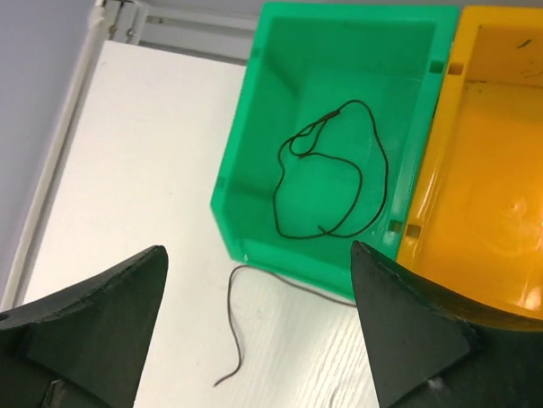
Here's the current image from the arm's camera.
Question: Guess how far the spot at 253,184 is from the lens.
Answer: around 26.6 centimeters

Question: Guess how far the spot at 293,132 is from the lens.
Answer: around 29.6 centimeters

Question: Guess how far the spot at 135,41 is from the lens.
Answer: around 40.2 centimeters

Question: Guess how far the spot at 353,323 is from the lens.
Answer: around 27.0 centimeters

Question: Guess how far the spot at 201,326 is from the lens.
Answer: around 31.9 centimeters

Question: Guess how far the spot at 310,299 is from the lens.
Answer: around 28.4 centimeters

